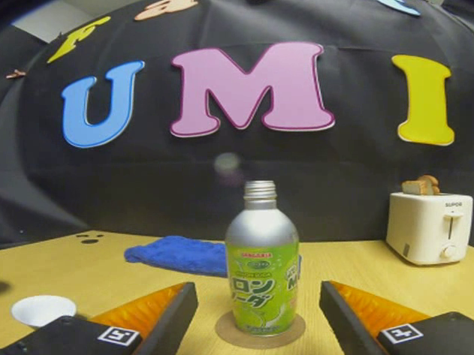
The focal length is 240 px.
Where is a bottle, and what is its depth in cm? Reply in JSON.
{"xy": [261, 269], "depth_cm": 18.9}
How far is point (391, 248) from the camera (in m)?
0.475
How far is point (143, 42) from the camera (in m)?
0.466
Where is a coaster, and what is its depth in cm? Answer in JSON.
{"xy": [225, 332], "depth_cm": 21.9}
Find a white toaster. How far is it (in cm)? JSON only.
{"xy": [430, 226], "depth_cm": 32.3}
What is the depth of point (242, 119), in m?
0.490
